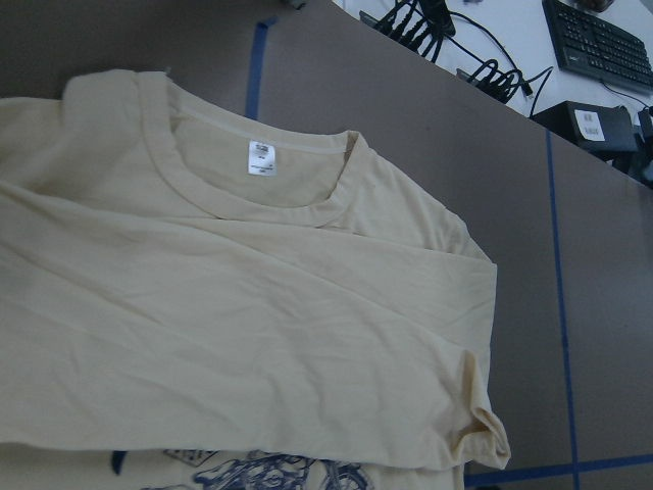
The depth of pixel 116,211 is 11.0 inches.
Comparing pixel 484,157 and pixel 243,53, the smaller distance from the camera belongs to pixel 243,53.
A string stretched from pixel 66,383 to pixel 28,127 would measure 5.5 inches.
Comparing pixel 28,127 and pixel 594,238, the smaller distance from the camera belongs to pixel 28,127.
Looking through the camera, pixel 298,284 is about 13.5 inches away.
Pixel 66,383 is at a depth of 9.6 inches.
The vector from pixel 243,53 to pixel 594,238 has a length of 20.0 inches.
